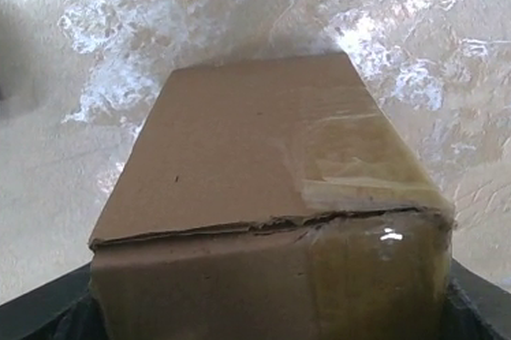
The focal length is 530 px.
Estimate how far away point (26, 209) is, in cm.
19.4
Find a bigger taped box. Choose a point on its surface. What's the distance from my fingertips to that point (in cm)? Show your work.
Where the fingertips would meet: pixel (286, 233), depth ≈ 14.8 cm
Bigger taped box: pixel (272, 235), depth ≈ 8.3 cm
Ahead = object depth - fingertip depth = 8.3 - 14.8 = -6.5 cm
Right of the fingertips ≈ 0.1 cm
Down from the fingertips ≈ -1.0 cm
Total distance = sqrt(ahead^2 + right^2 + down^2) = sqrt((-6.5)^2 + 0.1^2 + (-1.0)^2) = 6.6 cm
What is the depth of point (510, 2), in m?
0.182
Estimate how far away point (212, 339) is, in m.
0.087
